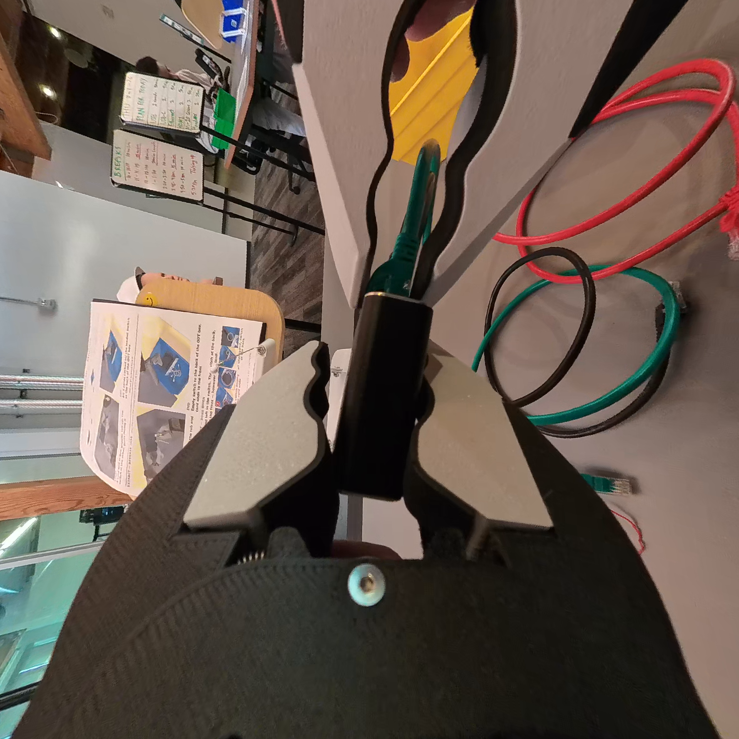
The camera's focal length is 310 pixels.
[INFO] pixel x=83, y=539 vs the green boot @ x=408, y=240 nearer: green boot @ x=408, y=240
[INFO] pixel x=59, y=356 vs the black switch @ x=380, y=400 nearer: black switch @ x=380, y=400
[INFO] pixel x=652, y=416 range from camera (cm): 21.2
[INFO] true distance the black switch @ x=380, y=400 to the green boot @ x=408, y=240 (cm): 5.5
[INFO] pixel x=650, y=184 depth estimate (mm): 172
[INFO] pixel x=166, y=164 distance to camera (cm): 131.9
